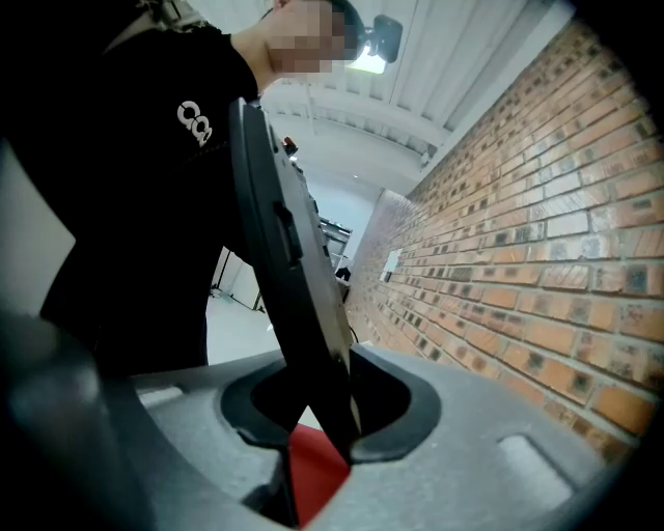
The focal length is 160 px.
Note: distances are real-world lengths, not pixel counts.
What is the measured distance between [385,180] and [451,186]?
1174 mm

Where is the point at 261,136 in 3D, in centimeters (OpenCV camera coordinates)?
(-3.6, -6.7, 6.3)

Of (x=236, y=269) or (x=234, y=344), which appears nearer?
(x=234, y=344)

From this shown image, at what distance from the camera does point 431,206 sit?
0.98 meters

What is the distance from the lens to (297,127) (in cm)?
159.4

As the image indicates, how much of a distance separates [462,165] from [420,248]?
0.58 metres

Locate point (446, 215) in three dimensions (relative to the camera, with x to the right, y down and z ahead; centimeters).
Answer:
(62.6, -28.4, 73.8)

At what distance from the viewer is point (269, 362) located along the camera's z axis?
0.07m

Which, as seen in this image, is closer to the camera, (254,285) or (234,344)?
(234,344)

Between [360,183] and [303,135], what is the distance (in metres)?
3.58

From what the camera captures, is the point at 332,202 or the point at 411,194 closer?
the point at 411,194

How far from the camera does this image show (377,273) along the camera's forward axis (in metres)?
1.78

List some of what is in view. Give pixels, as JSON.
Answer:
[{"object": "keyboard", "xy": [286, 249]}]

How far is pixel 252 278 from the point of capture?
2623 mm

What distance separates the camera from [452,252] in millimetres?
594

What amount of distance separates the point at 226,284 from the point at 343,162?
9.433 feet

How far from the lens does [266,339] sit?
2.08 metres

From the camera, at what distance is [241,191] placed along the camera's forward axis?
6.0cm
